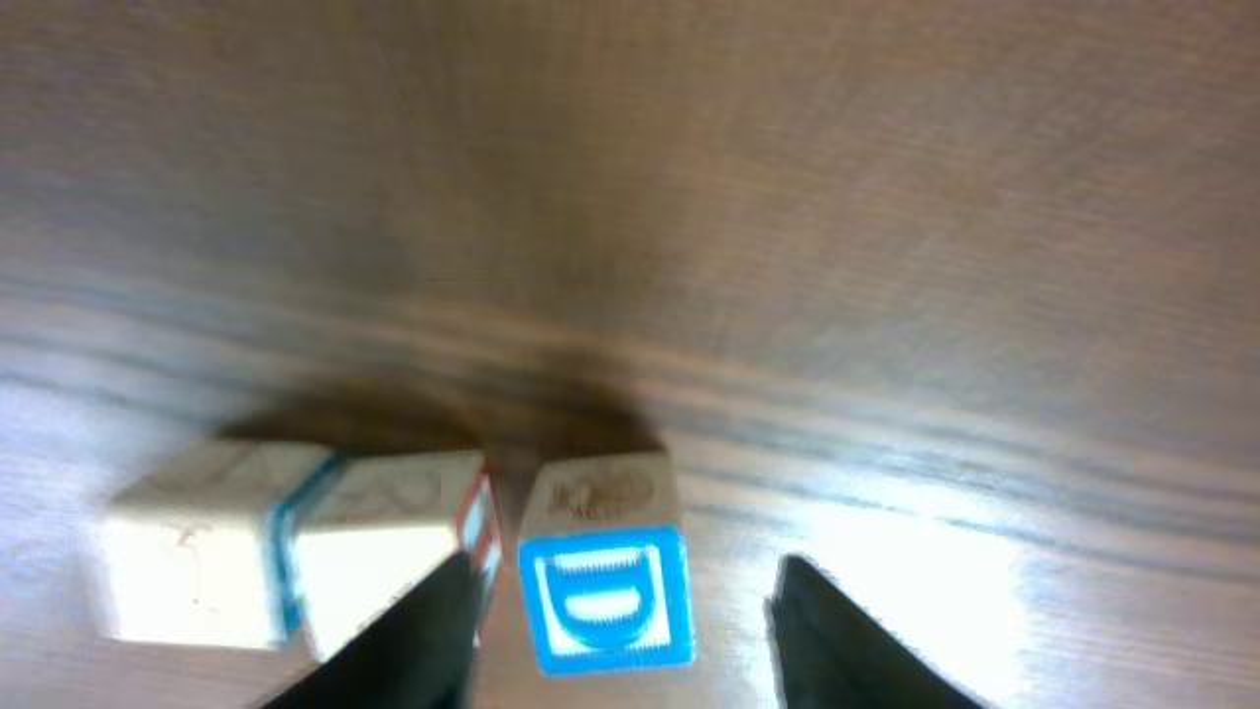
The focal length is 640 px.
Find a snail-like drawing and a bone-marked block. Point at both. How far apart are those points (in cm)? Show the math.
Snail-like drawing: at (605, 493), depth ≈ 12.4 cm
Bone-marked block: at (601, 552), depth ≈ 11.1 cm
Gap in the image plane ≈ 0.8 cm
Depth gap = 12.4 − 11.1 = 1.3 cm
Total distance = √(gap in the image plane² + depth gap²) = √(0.8² + 1.3²) = 1.5 cm
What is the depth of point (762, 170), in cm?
12.3
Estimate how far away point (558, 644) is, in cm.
11.6
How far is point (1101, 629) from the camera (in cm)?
15.3
